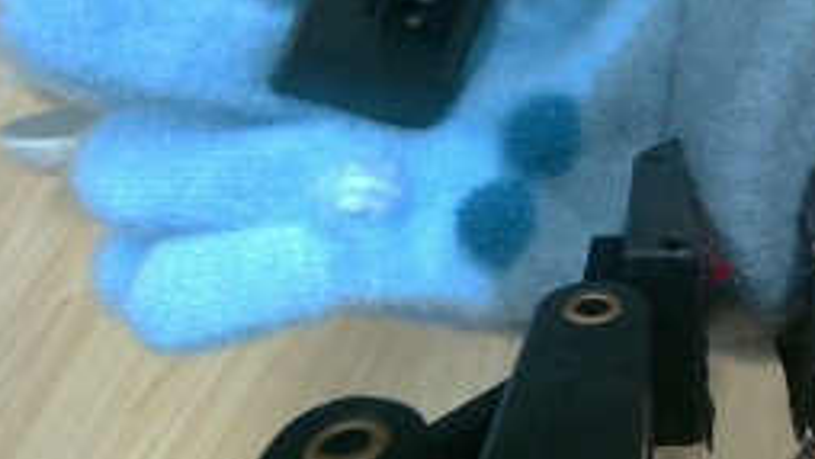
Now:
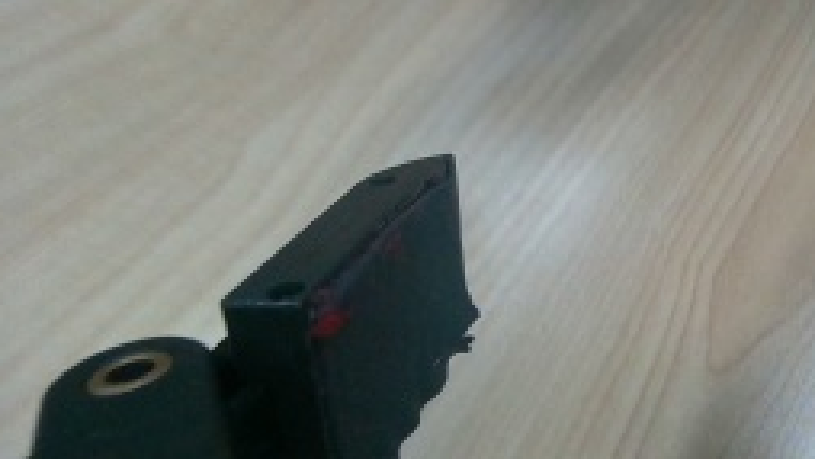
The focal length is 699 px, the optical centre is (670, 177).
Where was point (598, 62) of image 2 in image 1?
hidden
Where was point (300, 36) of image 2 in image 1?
hidden
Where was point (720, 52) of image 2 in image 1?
hidden
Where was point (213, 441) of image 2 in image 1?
on the gripper
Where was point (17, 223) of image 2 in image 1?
out of view
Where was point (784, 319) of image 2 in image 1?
out of view
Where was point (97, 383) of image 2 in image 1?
on the gripper
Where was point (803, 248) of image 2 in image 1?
out of view
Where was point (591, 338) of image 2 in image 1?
out of view
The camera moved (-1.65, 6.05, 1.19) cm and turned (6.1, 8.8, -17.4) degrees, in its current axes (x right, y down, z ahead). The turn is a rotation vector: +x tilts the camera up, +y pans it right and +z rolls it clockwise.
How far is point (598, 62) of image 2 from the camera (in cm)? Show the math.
Match in image 1: hidden, so can't triangulate
Estimated depth ≈ 20.4 cm
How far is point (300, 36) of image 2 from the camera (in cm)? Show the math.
Match in image 1: hidden, so can't triangulate
Estimated depth ≈ 19.9 cm
